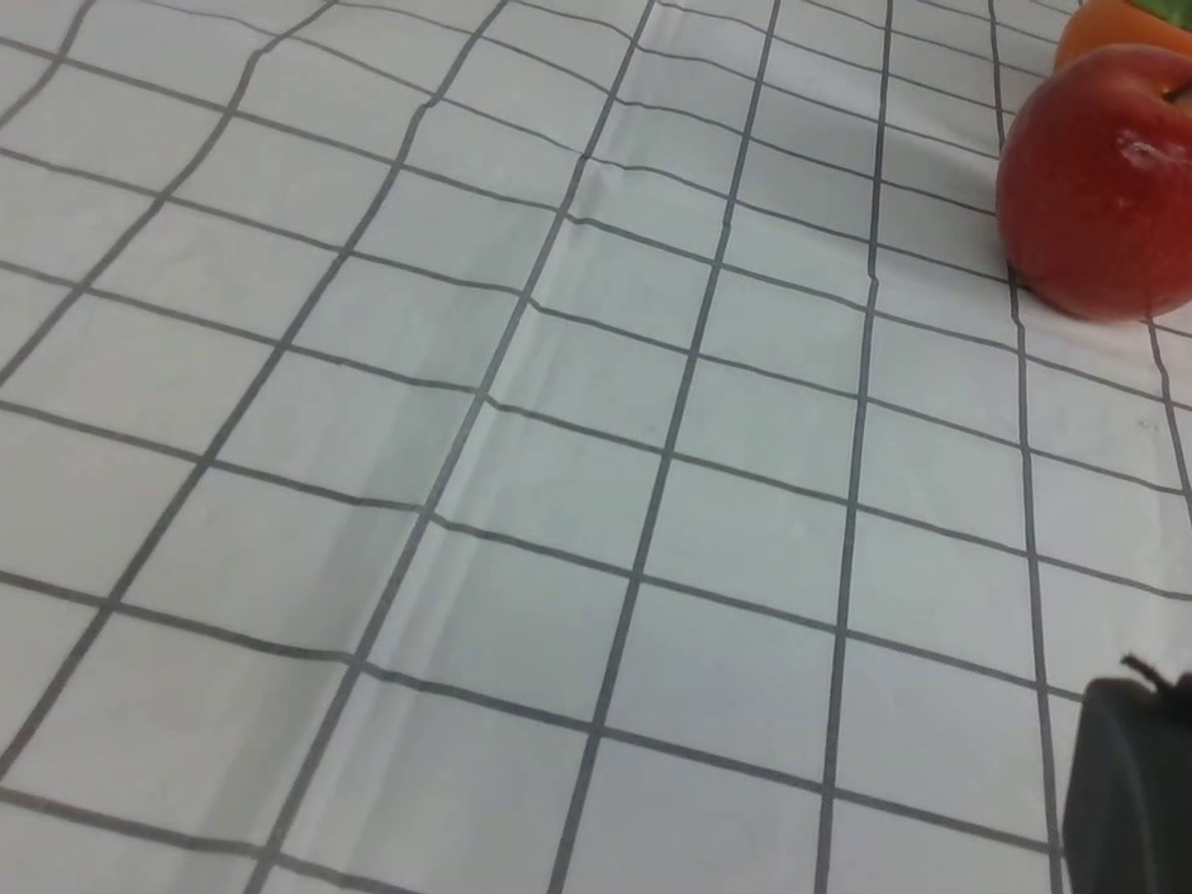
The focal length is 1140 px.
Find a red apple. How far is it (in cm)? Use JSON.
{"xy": [1135, 184], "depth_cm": 32.0}
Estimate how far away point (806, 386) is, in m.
0.303
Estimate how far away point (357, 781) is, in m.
0.196
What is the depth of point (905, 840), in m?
0.217
